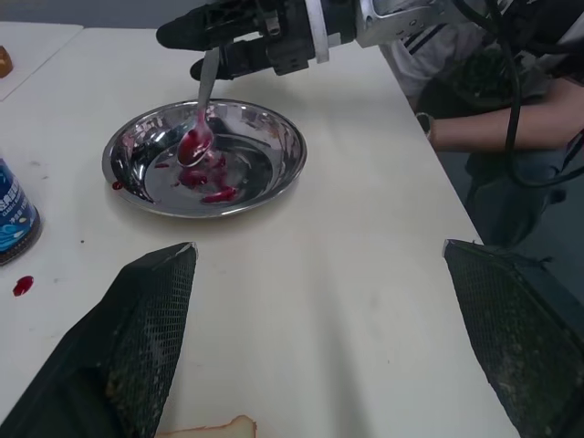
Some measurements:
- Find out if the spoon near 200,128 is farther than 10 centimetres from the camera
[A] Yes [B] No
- A
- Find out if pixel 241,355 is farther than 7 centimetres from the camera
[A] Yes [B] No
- A
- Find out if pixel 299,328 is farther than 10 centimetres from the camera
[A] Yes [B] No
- A
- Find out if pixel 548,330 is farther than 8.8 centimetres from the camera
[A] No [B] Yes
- A
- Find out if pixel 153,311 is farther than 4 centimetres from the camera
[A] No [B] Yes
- B
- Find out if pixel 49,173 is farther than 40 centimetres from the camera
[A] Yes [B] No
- B
